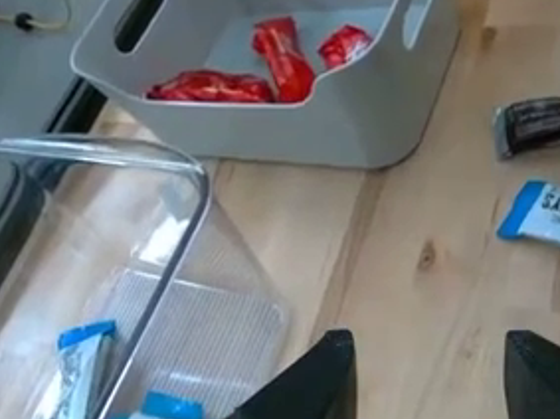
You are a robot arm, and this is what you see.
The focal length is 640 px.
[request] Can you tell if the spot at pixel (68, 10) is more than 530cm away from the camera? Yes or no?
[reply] No
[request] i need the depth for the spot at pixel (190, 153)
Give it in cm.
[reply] 41.3
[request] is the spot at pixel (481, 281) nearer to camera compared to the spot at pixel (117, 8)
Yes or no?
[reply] Yes
